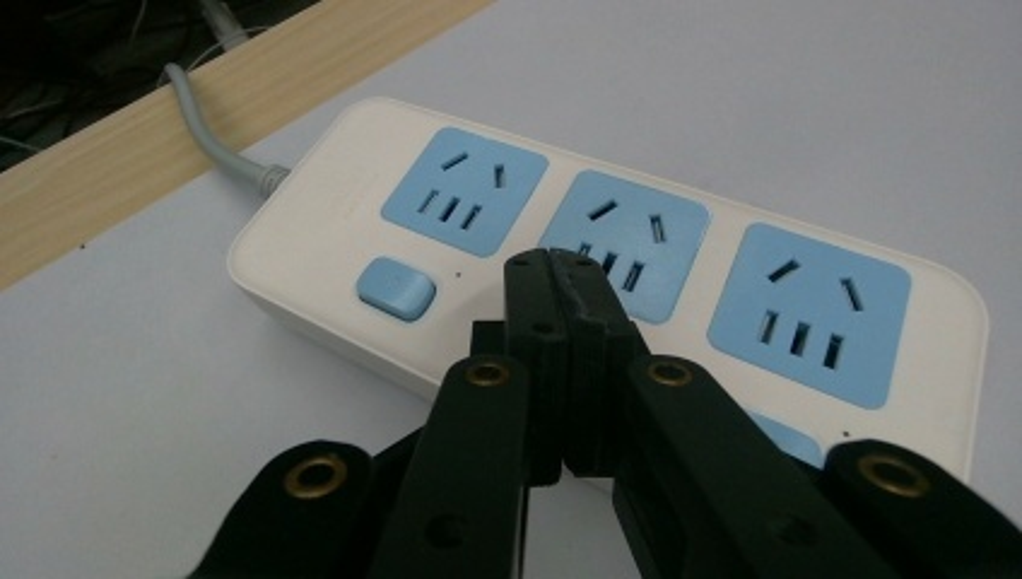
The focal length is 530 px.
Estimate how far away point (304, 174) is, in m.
0.144
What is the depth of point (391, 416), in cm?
13.9
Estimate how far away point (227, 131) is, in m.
0.231
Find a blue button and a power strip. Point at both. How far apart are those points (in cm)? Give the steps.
Blue button: at (396, 285), depth ≈ 12.1 cm
Power strip: at (832, 326), depth ≈ 10.7 cm
Difference in the image plane ≈ 9.3 cm
Depth difference = 12.1 − 10.7 = 1.4 cm
Total distance = √(difference in the image plane² + depth difference²) = √(9.3² + 1.4²) = 9.4 cm
